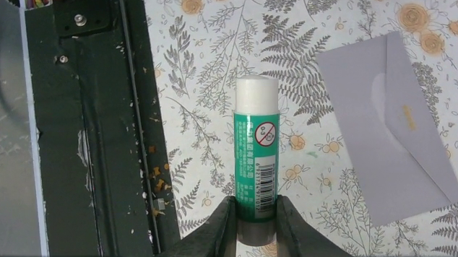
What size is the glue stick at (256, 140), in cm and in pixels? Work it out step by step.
Real span ≈ 7.3 cm
Edges: (256, 75), (256, 245)
Apparent span = 245 - 75 = 170 px
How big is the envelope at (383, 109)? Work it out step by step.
Real span ≈ 21.8 cm
Edges: (361, 42), (418, 213)
Apparent span = √((418 - 361)² + (213 - 42)²) = 180 px
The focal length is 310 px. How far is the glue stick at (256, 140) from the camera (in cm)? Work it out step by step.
Depth = focal length · real span / apparent span = 310 · 7.3 / 170 = 13.3 cm
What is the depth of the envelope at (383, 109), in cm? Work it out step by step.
Depth = focal length · real span / apparent span = 310 · 21.8 / 180 = 37.5 cm
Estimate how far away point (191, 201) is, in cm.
36.4
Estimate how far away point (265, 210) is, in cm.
13.4
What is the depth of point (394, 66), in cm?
38.3
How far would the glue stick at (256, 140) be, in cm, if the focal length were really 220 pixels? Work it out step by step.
Depth = focal length · real span / apparent span = 220 · 7.3 / 170 = 9.4 cm
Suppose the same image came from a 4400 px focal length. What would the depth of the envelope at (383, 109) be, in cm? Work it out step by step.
Depth = focal length · real span / apparent span = 4400 · 21.8 / 180 = 532.9 cm
